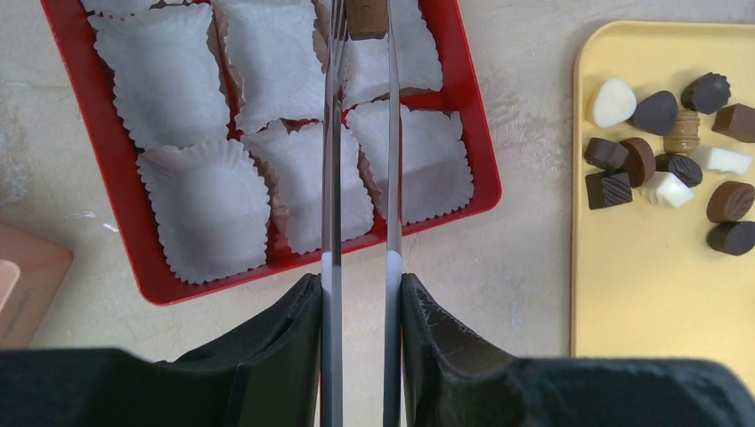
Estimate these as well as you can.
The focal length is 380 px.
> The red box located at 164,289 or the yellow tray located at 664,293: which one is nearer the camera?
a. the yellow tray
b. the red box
b
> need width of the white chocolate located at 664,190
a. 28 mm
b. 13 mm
a
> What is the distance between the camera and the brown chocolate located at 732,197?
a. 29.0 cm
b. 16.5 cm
a
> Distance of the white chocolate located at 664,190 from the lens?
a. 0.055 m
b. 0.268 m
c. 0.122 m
b
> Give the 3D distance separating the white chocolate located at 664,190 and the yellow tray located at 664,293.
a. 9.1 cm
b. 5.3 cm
a
